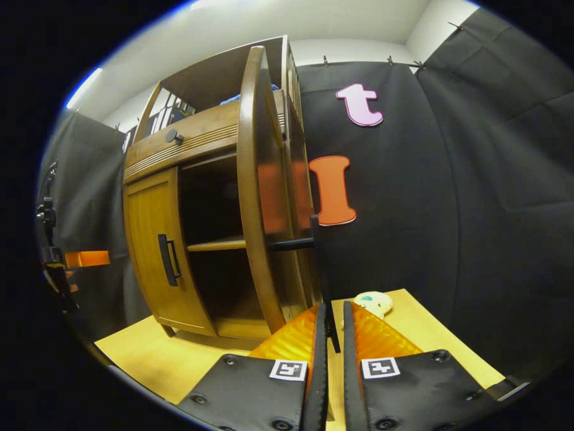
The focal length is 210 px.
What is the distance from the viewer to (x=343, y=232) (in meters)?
0.854

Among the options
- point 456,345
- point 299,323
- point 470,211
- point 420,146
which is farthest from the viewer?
point 420,146

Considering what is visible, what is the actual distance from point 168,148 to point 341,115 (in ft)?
2.528

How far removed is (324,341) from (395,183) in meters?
0.873

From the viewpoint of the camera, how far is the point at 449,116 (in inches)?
24.64

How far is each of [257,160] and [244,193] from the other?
0.092 feet

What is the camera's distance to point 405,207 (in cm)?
77.9

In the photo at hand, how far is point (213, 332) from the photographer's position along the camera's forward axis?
49.0 cm

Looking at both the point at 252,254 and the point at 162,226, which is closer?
the point at 252,254

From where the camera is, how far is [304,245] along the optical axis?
16.1cm

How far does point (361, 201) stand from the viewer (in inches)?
32.72

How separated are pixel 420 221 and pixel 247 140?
884mm

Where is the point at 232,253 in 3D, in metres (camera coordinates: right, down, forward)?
(-0.239, 0.177, 0.831)

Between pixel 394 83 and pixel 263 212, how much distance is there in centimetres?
120.1

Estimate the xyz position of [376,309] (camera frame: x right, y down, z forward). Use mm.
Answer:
(288, 369, 574)

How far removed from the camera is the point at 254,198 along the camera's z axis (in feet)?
0.427

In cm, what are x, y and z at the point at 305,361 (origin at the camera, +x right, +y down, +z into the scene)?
(0.4, 7.6, 7.1)

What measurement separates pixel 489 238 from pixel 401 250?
409 millimetres

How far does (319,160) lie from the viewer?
843 millimetres

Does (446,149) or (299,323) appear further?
(446,149)

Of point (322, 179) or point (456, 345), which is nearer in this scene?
point (456, 345)

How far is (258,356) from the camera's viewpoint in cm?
7.8

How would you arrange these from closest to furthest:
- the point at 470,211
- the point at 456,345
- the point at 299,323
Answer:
the point at 299,323, the point at 456,345, the point at 470,211
